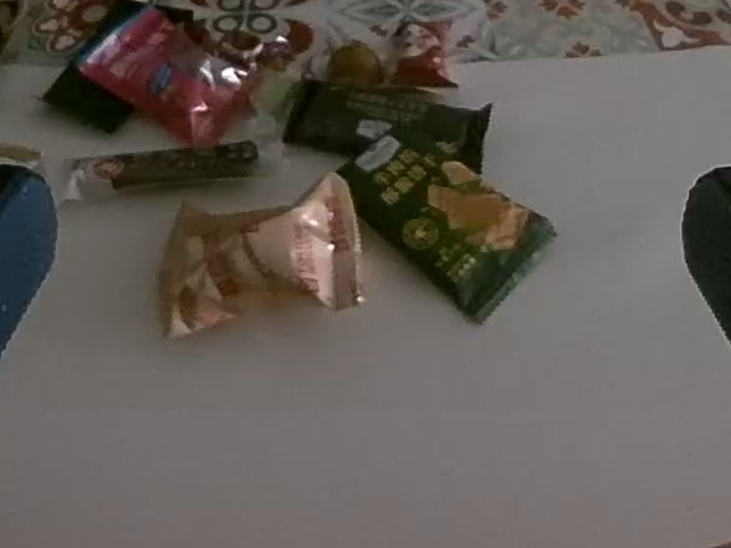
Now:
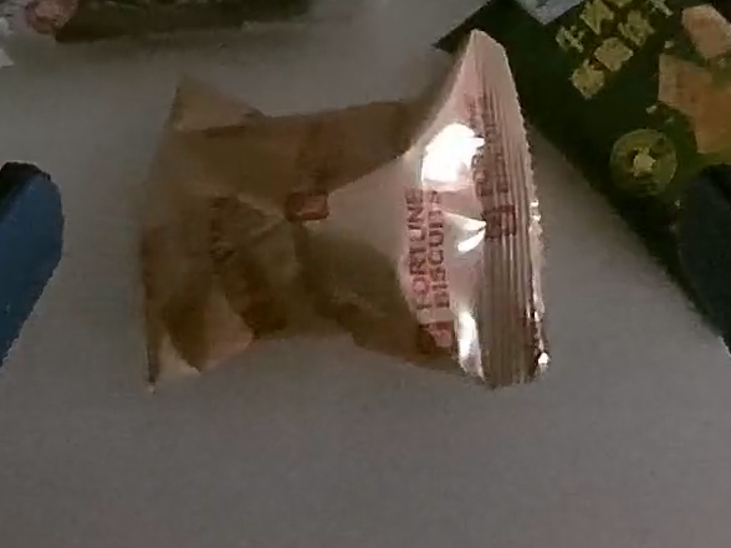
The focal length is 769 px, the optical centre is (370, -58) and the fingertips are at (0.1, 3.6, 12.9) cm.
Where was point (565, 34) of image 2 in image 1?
[378, 176]
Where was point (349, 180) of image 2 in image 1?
[268, 219]
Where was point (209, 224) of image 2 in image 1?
[203, 244]
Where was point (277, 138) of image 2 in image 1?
[233, 217]
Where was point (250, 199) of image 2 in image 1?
[223, 231]
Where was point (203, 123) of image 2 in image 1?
[193, 216]
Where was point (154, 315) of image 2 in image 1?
[168, 304]
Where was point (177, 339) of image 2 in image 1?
[181, 310]
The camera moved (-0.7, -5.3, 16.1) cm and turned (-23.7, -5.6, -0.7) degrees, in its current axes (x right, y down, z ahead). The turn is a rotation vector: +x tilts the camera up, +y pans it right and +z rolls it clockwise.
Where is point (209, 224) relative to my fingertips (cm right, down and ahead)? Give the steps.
In image 1: (203, 244)
Lens distortion: too large to triangulate
Estimated depth ≈ 12.2 cm
Right of the camera ≈ -2.7 cm
Down from the camera ≈ 4.8 cm
From the fingertips = (right, down, depth) − fingertips = (-2.7, 4.8, 12.2) − (0.1, 3.6, 12.9) = (-2.8, 1.2, -0.7) cm
If I closed now, would that point be between the fingertips? maybe
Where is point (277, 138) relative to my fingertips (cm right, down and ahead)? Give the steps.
In image 1: (233, 217)
Lens distortion: too large to triangulate
Estimated depth ≈ 13.7 cm
Right of the camera = (x − centre x) × depth / focal length = (277 − 370) × 13.7 / 769 = -1.7 cm
Down from the camera = (y − centre y) × depth / focal length = (138 − (-58)) × 13.7 / 769 = 3.5 cm
From the fingertips = (right, down, depth) − fingertips = (-1.7, 3.5, 13.7) − (0.1, 3.6, 12.9) = (-1.8, -0.1, 0.8) cm
If I closed now, would that point be between the fingertips? maybe
